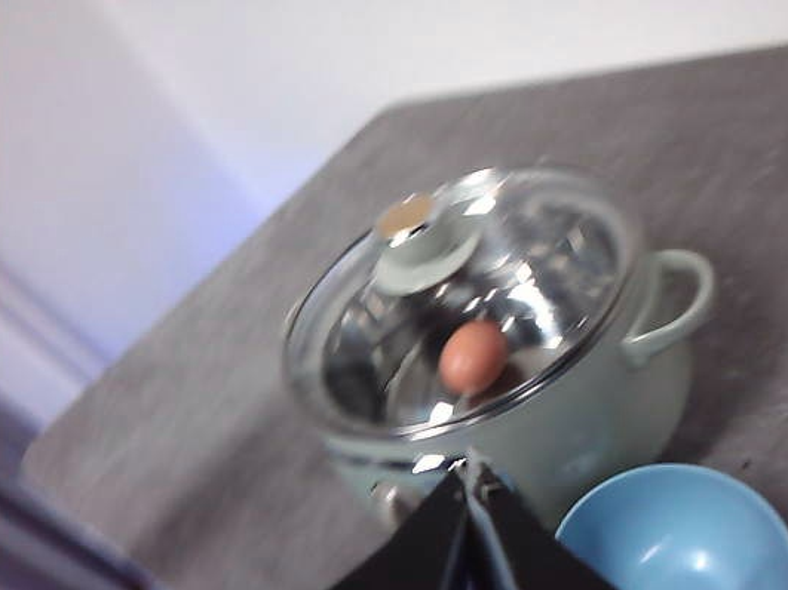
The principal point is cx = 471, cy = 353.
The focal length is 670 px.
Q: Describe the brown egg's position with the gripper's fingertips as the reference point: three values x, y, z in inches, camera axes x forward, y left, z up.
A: (12.2, -0.1, 1.1)
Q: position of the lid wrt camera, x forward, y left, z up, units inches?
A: (18.3, -1.5, 2.8)
